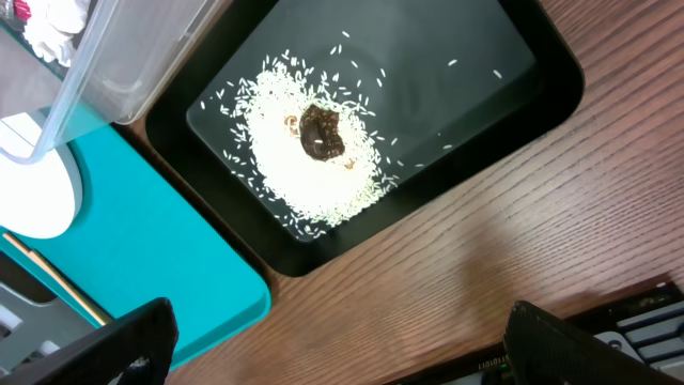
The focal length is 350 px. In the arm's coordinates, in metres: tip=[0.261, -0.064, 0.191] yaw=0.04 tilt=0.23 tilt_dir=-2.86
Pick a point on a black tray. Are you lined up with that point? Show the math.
Black tray: pixel (526, 105)
Spot straight below the gripper: (398, 120)
Gap right in the image ≈ 0.087 m
Gap up in the image ≈ 0.017 m
Image right, in the arm's axes = (cos(yaw), sin(yaw)) = (cos(0.04), sin(0.04)) = (0.999, 0.040)
Image up, in the arm's axes = (-sin(yaw), cos(yaw)) = (-0.040, 0.999)
Move = gap right × image right + gap up × image up = 0.087 × (0.999, 0.040) + 0.017 × (-0.040, 0.999) = (0.086, 0.020) m
Goal = tip + move = (0.261, -0.064) + (0.086, 0.020) = (0.347, -0.044) m
Distance to move = √(0.086² + 0.020²) = 0.088 m
Lined up (within 0.02 m)? 0.088 ≥ 0.02, so no
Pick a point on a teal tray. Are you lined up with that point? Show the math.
Teal tray: pixel (141, 251)
Spot straight below the gripper: (398, 120)
Gap right in the image ≈ -0.288 m
Gap up in the image ≈ -0.180 m
Image right, in the arm's axes = (cos(yaw), sin(yaw)) = (cos(0.04), sin(0.04)) = (0.999, 0.040)
Image up, in the arm's axes = (-sin(yaw), cos(yaw)) = (-0.040, 0.999)
Move = gap right × image right + gap up × image up = -0.288 × (0.999, 0.040) + (-0.180) × (-0.040, 0.999) = (-0.281, -0.191) m
Goal = tip + move = (0.261, -0.064) + (-0.281, -0.191) = (-0.020, -0.255) m
Distance to move = √((-0.281)² + (-0.191)²) = 0.340 m
Lined up (within 0.02 m)? 0.340 ≥ 0.02, so no
